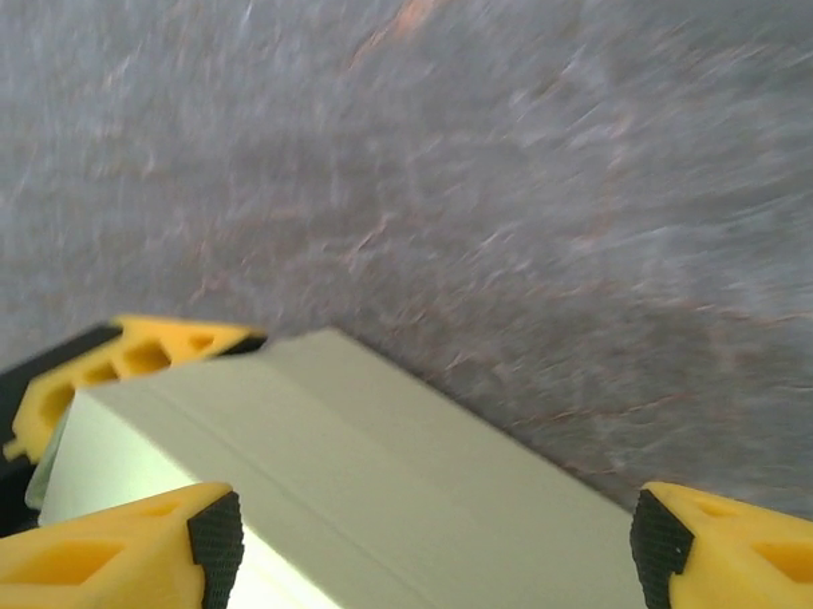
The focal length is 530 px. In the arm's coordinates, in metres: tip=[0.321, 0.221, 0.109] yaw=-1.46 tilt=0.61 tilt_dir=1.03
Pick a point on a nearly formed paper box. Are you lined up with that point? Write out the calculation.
Nearly formed paper box: at (358, 532)
Where the gripper would land, going straight down: (571, 392)
Gap right in the picture ≈ -0.025 m
Gap up in the picture ≈ -0.014 m
Picture right, in the arm's axes = (cos(yaw), sin(yaw)) = (cos(-1.46), sin(-1.46)) = (0.111, -0.994)
Picture up, in the arm's axes = (-sin(yaw), cos(yaw)) = (0.994, 0.111)
Move = gap right × picture right + gap up × picture up = -0.025 × (0.111, -0.994) + (-0.014) × (0.994, 0.111) = (-0.017, 0.023) m
Goal = tip + move = (0.321, 0.221) + (-0.017, 0.023) = (0.304, 0.244) m
Distance to move = √((-0.017)² + 0.023²) = 0.029 m
Lined up (within 0.02 m)? 0.029 ≥ 0.02, so no
